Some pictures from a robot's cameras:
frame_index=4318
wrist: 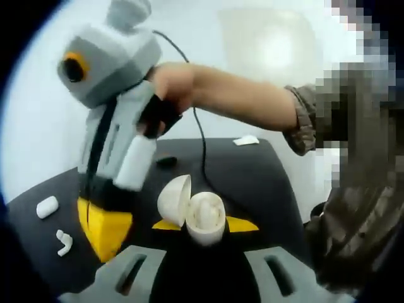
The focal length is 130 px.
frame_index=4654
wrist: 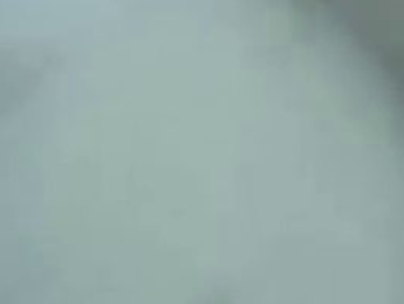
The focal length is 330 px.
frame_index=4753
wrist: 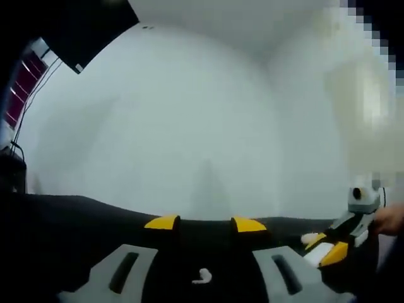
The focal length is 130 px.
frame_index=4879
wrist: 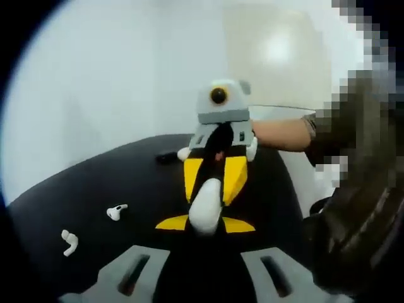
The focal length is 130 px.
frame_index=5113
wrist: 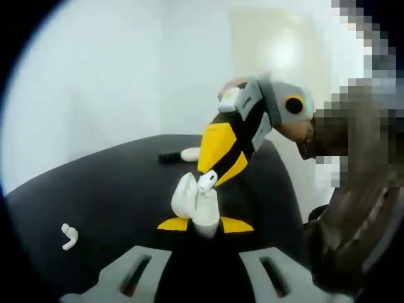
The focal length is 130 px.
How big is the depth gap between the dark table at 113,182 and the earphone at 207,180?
Along the optical axis, the dark table at 113,182 is offset behind the earphone at 207,180 by 0.089 m.
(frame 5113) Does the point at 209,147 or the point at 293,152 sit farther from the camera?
Comparing how far the point at 209,147 and the point at 293,152 are from the camera, the farther is the point at 293,152.
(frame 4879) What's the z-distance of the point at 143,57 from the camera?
In camera coordinates, the point at 143,57 has a depth of 0.620 m.
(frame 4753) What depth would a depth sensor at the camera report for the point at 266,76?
The point at 266,76 sits 1.075 m from the camera.
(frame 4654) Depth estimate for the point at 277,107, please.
Looking through the camera, the point at 277,107 is about 0.930 m away.
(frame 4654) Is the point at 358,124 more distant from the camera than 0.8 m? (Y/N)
Y
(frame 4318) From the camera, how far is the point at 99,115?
The depth of the point at 99,115 is 0.078 m.
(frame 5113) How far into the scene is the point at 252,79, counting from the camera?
The point at 252,79 appears at a camera distance of 0.141 m.
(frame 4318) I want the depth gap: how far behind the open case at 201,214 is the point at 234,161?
The range offset of the point at 234,161 beyond the open case at 201,214 is 0.236 m.
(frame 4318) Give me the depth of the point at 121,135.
The range from the camera to the point at 121,135 is 0.062 m.
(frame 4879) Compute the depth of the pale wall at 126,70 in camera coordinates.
The estimated depth of the pale wall at 126,70 from the camera is 0.539 m.
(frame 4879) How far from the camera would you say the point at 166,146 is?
The point at 166,146 is at a depth of 0.483 m.
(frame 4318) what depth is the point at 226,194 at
The photo places the point at 226,194 at a depth of 0.179 m.
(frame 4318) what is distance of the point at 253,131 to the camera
The distance between the lens and the point at 253,131 is 0.669 m.
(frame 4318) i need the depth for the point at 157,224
The point at 157,224 appears at a camera distance of 0.084 m.
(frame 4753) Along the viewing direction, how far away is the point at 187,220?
The point at 187,220 appears at a camera distance of 0.579 m.
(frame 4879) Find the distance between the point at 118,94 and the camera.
Relative to the camera, the point at 118,94 sits at a depth of 0.538 m.
